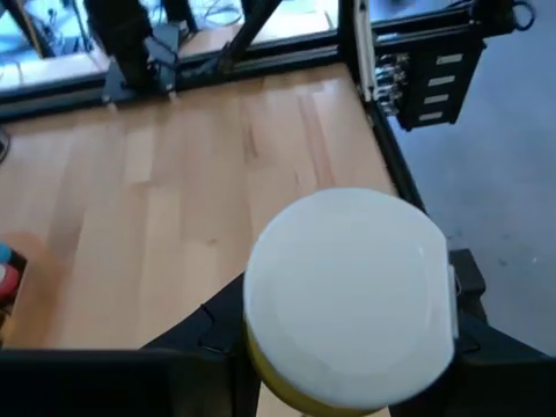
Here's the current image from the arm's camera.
[request] Please estimate how far the spot at pixel 473,263 lies from the yellow bottle at 346,304. Round it.
[reply] 37cm.
[request] The yellow bottle at 346,304 — depth? Round it.
[reply] 5cm.
[request] Camera distance of the spot at pixel 82,78? Round it.
[reply] 69cm.
[request] Could you estimate how far the spot at pixel 292,89 is from the camera? Round it.
[reply] 63cm.
[request] Please verify whether the lens is less than 2cm from the spot at pixel 307,302.
[reply] No.
[request] From the camera, how far is the spot at pixel 195,293? Round it.
[reply] 44cm.
[request] depth of the spot at pixel 473,263
Round it.
[reply] 37cm.
[request] distance camera the spot at pixel 147,206
Round it.
[reply] 52cm.
